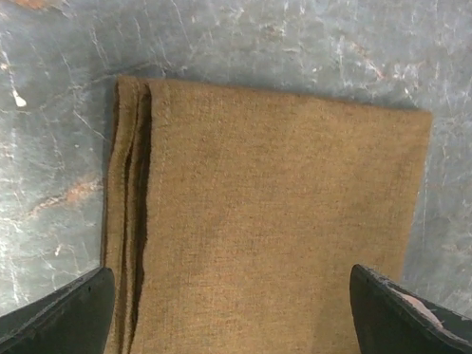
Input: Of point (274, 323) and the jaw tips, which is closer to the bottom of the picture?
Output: point (274, 323)
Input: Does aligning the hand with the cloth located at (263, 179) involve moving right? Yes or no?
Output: yes
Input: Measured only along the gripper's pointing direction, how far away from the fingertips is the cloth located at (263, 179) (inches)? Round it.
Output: 5
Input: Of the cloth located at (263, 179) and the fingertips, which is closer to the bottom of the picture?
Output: the fingertips
